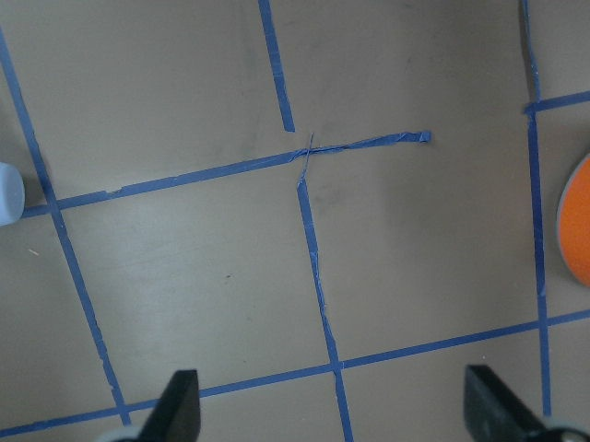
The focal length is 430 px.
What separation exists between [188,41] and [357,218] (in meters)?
0.234

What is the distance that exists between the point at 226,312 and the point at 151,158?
17.6 centimetres

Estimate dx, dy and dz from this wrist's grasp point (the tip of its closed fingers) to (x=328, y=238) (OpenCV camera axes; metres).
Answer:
(0.021, -0.041, 0.281)

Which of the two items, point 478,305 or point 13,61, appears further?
point 478,305

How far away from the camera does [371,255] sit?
0.447 metres

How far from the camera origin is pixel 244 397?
47.9 cm

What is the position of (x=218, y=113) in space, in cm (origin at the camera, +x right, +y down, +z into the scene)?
(-7.4, -10.5, 41.1)

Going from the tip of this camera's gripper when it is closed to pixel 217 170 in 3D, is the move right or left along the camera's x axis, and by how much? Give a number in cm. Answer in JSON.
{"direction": "left", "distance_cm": 9.0}

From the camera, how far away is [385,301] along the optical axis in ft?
1.506

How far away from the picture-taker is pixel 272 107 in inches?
16.19

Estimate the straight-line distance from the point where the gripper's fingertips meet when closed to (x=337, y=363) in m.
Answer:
0.329

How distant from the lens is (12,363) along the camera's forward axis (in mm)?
459

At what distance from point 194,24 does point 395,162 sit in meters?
0.231

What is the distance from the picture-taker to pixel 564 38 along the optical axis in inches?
16.01

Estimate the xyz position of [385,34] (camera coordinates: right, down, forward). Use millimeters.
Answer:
(84, -177, 400)

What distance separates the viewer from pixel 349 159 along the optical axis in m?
0.425

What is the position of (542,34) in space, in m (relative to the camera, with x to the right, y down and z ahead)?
(0.235, -0.180, 0.405)

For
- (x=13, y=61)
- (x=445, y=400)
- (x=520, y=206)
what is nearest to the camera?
(x=13, y=61)

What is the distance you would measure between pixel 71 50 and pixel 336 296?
35.2 cm

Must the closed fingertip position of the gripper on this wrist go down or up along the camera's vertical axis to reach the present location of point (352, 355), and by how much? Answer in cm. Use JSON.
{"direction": "down", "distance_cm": 8.9}

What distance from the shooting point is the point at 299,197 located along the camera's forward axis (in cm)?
43.1

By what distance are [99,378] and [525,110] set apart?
52.6 cm

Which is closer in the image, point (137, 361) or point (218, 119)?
point (218, 119)

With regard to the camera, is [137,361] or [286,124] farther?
[137,361]

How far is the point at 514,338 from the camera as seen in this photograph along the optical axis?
47.5 cm

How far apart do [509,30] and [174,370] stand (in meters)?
0.485

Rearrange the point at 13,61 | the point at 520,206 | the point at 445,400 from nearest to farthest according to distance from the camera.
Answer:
the point at 13,61 → the point at 520,206 → the point at 445,400
